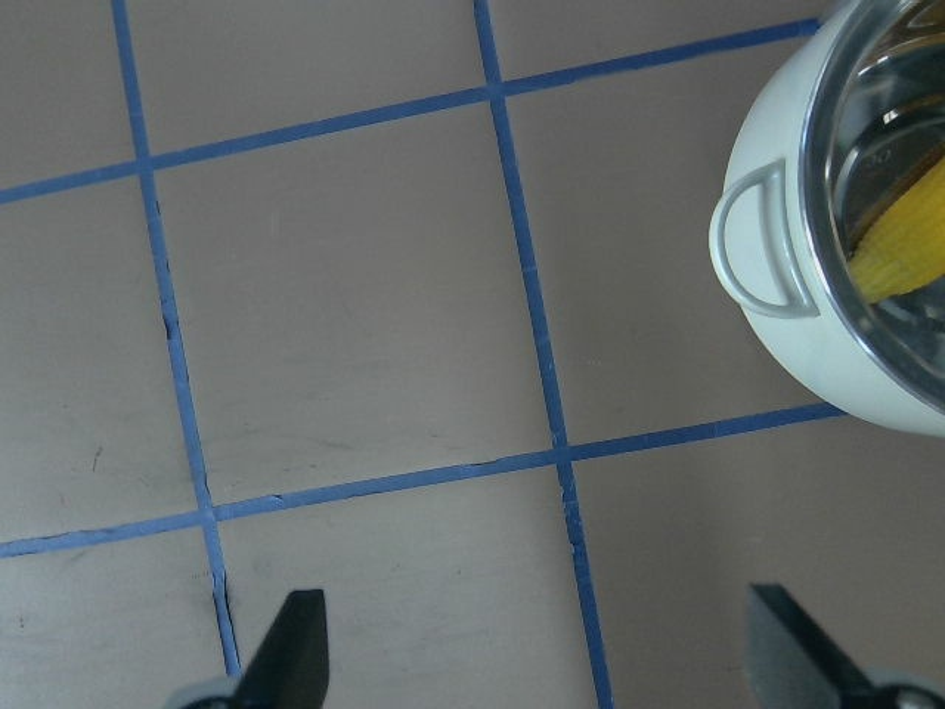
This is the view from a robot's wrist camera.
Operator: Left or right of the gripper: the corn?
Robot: Looks like right.
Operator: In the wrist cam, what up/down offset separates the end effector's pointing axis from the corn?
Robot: That's 3.4 inches up, gripper frame.
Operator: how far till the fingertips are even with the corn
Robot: Roughly 7.6 inches ahead of the tips.
